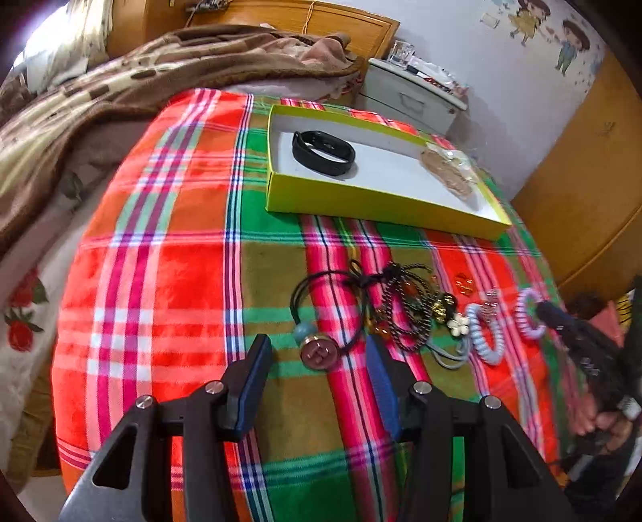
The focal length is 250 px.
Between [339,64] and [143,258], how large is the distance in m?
0.878

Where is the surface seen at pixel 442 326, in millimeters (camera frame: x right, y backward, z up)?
(90, -160, -36)

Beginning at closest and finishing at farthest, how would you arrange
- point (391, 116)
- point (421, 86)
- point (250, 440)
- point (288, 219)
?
point (250, 440)
point (288, 219)
point (421, 86)
point (391, 116)

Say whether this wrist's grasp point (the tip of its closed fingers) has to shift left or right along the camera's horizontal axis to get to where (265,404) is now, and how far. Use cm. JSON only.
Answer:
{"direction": "left", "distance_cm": 2.5}

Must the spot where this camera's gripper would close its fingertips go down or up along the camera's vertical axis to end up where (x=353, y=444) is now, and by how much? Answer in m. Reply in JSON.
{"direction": "down", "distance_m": 0.052}

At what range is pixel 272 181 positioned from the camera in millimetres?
152

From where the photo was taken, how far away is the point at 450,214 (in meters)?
0.195

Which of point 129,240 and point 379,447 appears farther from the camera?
point 129,240

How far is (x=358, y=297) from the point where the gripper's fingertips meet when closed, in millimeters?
43

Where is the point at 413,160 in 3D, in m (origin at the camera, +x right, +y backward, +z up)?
(0.130, -0.292, 0.157)

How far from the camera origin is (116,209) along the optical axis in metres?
0.136

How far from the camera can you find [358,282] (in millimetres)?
160

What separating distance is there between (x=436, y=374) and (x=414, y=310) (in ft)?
0.153

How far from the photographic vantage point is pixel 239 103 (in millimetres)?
259

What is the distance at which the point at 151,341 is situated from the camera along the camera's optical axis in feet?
0.344

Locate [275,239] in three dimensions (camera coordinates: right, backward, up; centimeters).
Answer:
(-2.7, -16.0, 2.4)

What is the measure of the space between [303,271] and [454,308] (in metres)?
0.111

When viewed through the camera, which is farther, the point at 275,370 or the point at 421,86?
the point at 421,86

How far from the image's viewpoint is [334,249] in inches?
6.58

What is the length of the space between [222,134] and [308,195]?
14.5cm

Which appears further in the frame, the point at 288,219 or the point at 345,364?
the point at 288,219

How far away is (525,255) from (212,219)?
392 mm

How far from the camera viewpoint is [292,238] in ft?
0.539

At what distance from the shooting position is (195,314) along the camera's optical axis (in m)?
0.120

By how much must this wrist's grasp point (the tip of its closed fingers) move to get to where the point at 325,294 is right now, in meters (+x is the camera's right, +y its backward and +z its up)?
(0.005, -0.020, 0.023)

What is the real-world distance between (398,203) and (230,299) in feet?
0.458

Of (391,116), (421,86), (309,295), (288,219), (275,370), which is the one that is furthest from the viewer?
(391,116)
